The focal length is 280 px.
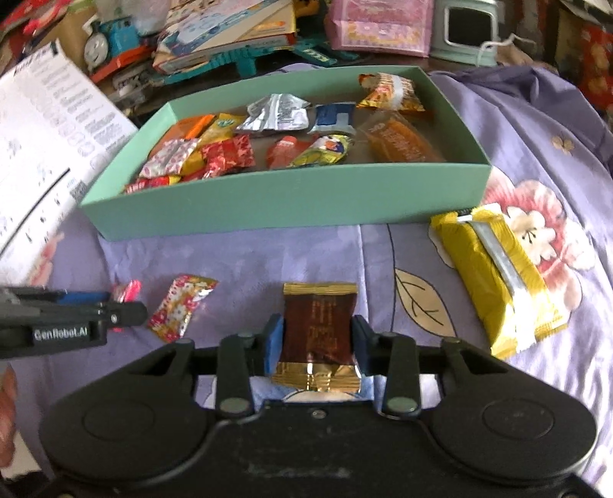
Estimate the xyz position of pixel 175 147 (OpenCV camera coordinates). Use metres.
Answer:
(-0.174, -0.129, 0.301)

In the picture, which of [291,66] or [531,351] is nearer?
[531,351]

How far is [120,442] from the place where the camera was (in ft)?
0.118

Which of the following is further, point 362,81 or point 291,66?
point 291,66

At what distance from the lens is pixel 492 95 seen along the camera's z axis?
0.352 meters

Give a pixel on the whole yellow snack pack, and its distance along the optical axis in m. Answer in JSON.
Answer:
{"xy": [498, 276], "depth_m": 0.154}

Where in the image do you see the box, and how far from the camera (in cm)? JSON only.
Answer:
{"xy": [287, 203], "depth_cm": 21.1}

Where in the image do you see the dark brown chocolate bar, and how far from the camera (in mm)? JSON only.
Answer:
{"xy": [318, 326], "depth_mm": 147}

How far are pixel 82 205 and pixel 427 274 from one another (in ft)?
1.085

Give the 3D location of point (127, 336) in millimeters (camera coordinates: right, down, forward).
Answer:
(-156, 69, 188)

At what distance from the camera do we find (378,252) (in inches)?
8.16

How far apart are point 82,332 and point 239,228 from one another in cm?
15.3

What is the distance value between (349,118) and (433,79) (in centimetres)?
23.3

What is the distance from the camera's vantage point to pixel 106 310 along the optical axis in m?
0.138

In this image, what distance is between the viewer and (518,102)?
13.25 inches

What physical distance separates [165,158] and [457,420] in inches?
13.79

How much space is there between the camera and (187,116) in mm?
381

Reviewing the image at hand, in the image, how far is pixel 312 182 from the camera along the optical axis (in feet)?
0.637

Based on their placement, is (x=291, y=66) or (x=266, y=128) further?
(x=291, y=66)

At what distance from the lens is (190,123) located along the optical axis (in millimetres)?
355
